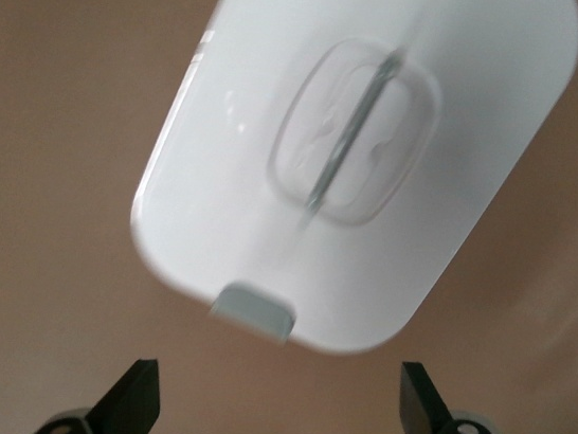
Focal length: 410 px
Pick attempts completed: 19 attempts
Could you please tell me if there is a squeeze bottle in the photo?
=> No, there is no squeeze bottle in view.
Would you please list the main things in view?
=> A white lid-like object with grey parts, a brown surface and two black gripper fingers.
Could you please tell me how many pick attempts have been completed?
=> 19 pick attempts have been completed.
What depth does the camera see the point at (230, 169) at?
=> 30 centimetres from the camera.
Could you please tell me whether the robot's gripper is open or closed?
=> The gripper is open, with its two black fingers apart.
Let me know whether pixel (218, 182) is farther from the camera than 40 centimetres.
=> no
